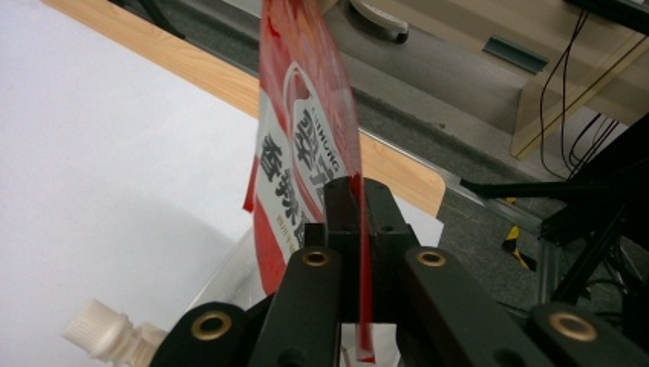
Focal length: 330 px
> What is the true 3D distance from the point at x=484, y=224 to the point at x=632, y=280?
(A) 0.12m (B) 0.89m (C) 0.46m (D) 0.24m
(C)
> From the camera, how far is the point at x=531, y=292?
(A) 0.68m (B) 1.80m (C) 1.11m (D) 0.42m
(C)
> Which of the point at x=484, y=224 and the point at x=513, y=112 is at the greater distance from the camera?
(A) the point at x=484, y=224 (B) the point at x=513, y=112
(B)
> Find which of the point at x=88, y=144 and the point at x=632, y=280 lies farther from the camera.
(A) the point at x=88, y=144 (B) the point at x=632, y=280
(B)
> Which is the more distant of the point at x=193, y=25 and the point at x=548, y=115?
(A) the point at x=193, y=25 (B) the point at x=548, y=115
(A)
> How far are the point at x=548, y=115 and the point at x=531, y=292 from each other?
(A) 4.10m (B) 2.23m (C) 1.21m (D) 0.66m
(D)
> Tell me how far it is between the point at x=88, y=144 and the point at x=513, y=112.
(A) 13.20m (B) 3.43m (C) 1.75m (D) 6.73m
(C)
